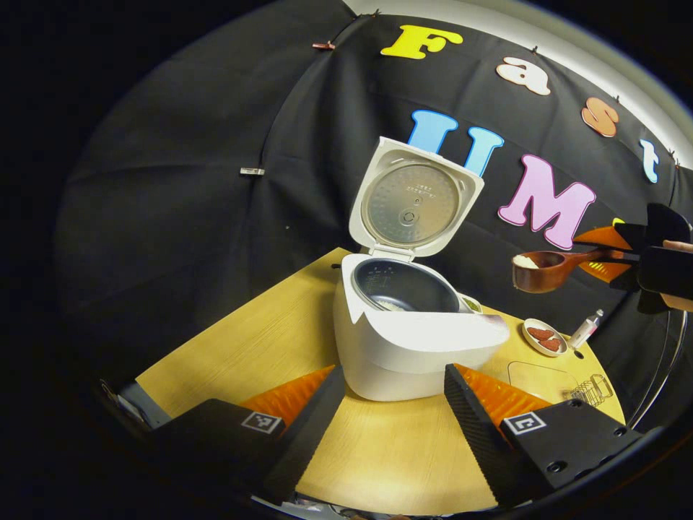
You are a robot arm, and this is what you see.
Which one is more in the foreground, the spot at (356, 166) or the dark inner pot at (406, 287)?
The dark inner pot at (406, 287)
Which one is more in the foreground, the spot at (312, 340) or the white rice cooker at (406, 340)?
The white rice cooker at (406, 340)
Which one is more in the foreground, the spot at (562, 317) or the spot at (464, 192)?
The spot at (464, 192)
